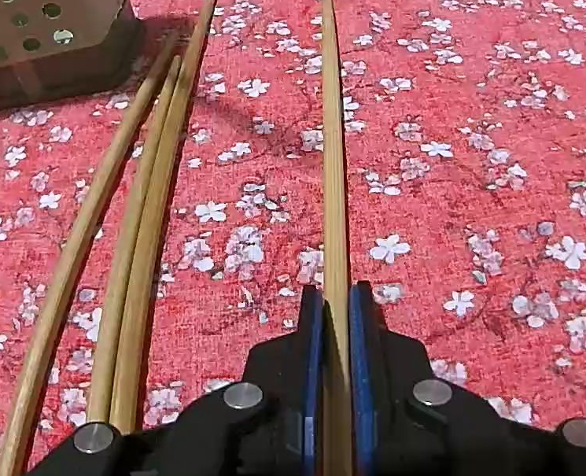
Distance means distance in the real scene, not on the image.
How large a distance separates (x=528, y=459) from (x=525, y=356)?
56mm

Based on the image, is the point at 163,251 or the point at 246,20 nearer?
the point at 163,251

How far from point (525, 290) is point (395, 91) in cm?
9.4

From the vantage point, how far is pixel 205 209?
158 millimetres

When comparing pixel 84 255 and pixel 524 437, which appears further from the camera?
pixel 84 255

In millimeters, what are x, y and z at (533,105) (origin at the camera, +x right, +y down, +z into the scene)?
(94, -51, 168)

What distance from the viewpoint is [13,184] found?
0.586 feet

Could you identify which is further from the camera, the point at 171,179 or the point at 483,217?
the point at 171,179

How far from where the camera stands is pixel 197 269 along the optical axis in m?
0.15

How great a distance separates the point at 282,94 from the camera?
187mm

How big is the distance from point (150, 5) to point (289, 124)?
0.453 feet

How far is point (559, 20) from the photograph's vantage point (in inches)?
7.89

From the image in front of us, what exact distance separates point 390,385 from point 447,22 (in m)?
0.18

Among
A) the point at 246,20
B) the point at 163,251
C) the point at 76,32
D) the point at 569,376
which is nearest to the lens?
the point at 569,376

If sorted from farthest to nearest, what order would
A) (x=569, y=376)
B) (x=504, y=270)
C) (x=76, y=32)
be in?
(x=76, y=32), (x=504, y=270), (x=569, y=376)

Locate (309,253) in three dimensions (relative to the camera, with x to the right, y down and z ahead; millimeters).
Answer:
(5, 5, 144)

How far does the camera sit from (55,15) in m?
0.17

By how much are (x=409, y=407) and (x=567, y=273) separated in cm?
8.1

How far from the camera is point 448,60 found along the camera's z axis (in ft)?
0.62

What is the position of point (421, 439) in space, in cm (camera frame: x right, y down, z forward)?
(2.0, 3.3, 7.2)

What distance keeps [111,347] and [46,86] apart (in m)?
0.14

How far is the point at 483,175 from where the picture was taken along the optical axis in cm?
15.2

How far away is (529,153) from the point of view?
15.4 cm
